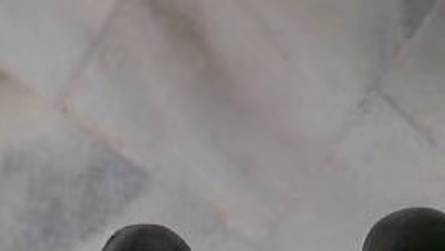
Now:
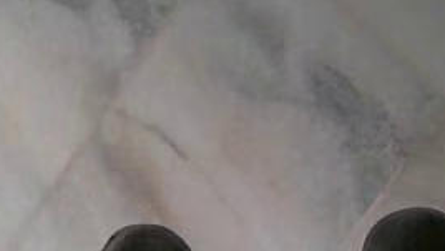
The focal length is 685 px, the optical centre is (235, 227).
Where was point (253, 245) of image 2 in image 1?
[298, 77]
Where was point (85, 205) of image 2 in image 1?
[131, 48]
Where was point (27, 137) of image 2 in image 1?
out of view
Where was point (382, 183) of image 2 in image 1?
[430, 6]
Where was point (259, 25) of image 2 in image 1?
out of view
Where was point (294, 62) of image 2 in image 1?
out of view
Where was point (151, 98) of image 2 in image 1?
out of view
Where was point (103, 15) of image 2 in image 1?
out of view
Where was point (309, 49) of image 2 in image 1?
out of view
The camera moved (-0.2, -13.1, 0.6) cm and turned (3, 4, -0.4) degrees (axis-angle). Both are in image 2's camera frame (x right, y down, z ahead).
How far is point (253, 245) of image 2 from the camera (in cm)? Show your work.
Same point in image 1: (298, 77)
Lens distortion: small
Corrected for the turn = (298, 77) rotated by (-3, -4, 0.4) degrees = (251, 115)
Shift in y = 115 - 245 = -130 px
Pixels from centre = 115 - 227 = -112 px
Depth = (focal length * move down - pixels from centre * move ahead) / shift = (685 * (-13.1) - (-112) * 0.6) / (-130) = (-8973.5 - (-67.2)) / (-130) = -8906.3 / (-130) = 68.5 cm
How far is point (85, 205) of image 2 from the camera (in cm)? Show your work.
Same point in image 1: (131, 48)
Lens distortion: small
Corrected for the turn = (131, 48) rotated by (-3, -4, 0.4) degrees = (84, 83)
Shift in y = 83 - 205 = -122 px
Pixels from centre = 83 - 227 = -144 px
Depth = (focal length * move down - pixels from centre * move ahead) / shift = (685 * (-13.1) - (-144) * 0.6) / (-122) = (-8973.5 - (-86.4)) / (-122) = -8887.1 / (-122) = 72.8 cm
